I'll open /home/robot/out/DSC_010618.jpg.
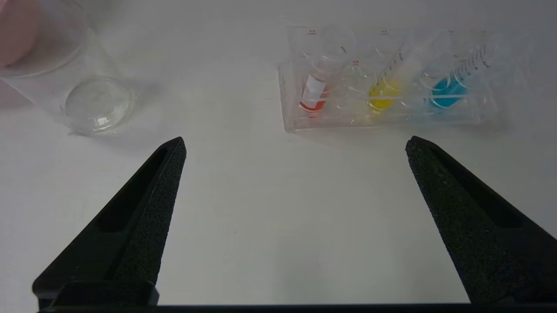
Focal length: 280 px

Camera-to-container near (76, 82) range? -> Depth: 31.0 centimetres.
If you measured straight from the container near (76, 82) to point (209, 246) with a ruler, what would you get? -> About 23.6 centimetres, straight-line.
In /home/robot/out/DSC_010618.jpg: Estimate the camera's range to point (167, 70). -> About 32.7 centimetres.
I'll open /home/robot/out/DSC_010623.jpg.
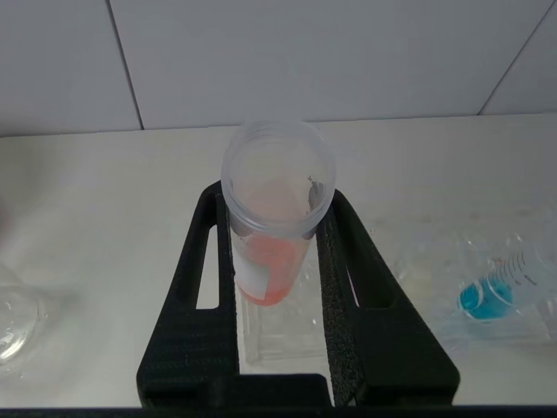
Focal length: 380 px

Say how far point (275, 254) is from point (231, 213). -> Best guess: 2.1 centimetres.
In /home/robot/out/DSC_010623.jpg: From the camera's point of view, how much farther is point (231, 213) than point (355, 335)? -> Close to 3.3 centimetres.
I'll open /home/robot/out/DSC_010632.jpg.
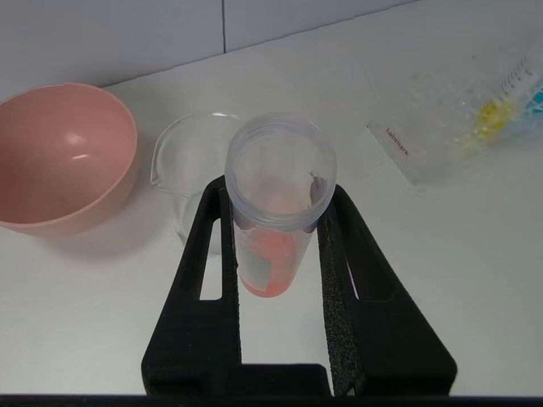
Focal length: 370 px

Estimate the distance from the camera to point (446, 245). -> It's about 36.3 centimetres away.
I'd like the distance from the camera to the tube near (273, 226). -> Estimated at 10.5 centimetres.
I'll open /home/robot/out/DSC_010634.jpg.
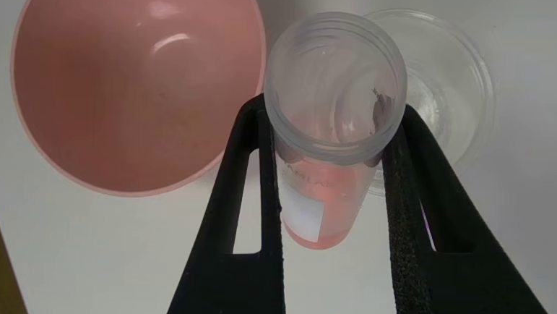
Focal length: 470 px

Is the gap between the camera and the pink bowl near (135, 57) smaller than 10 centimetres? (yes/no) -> No
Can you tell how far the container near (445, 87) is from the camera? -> Its depth is about 29.7 centimetres.
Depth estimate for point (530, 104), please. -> Somewhere near 28.8 centimetres.
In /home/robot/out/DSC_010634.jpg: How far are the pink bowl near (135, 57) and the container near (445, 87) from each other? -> Just about 21.0 centimetres.
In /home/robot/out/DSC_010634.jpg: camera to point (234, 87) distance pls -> Somewhere near 31.0 centimetres.
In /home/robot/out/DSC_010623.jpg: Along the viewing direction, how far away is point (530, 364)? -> That's 30.8 centimetres.
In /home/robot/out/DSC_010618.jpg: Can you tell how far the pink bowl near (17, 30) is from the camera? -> 26.6 centimetres.
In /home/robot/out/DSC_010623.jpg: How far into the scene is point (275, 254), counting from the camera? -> Close to 11.7 centimetres.
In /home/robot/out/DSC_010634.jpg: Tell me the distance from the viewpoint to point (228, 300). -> 7.4 centimetres or so.
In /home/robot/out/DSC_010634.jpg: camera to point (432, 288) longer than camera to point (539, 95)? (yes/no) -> No
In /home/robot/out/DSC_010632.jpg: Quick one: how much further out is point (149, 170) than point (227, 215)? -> Point (149, 170) is 26.9 centimetres farther back.
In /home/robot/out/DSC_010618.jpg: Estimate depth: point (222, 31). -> I'd estimate 35.4 centimetres.
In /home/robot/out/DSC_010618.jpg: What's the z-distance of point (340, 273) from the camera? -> Its depth is about 27.1 centimetres.
